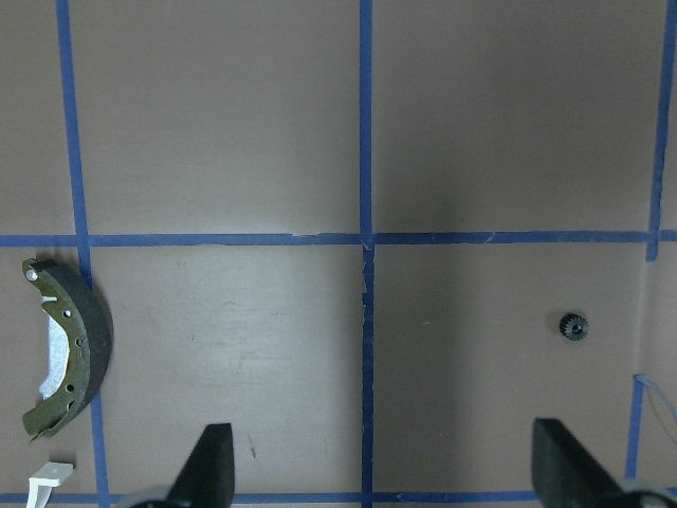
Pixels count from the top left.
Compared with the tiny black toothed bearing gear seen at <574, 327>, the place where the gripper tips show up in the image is lower.
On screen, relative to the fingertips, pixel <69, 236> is higher.
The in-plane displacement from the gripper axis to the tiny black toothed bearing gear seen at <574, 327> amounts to 18.8 centimetres to the right and 3.4 centimetres down.
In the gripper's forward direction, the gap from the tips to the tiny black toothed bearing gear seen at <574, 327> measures 26.4 centimetres.
